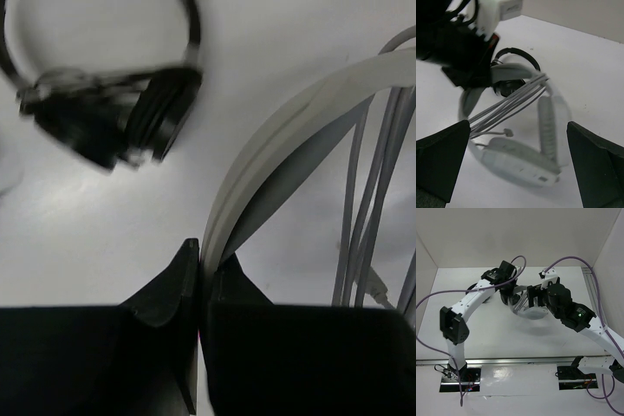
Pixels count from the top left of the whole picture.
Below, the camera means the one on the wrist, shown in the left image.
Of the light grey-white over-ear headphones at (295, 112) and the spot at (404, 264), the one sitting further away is the spot at (404, 264).
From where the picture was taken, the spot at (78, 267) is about 336 millimeters away.
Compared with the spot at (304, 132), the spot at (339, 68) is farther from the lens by 197 millimeters.
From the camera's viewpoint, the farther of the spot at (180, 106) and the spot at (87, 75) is the spot at (87, 75).
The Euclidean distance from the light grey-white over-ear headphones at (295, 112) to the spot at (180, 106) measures 157 millimeters.
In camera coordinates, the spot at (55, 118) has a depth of 237 millimeters.
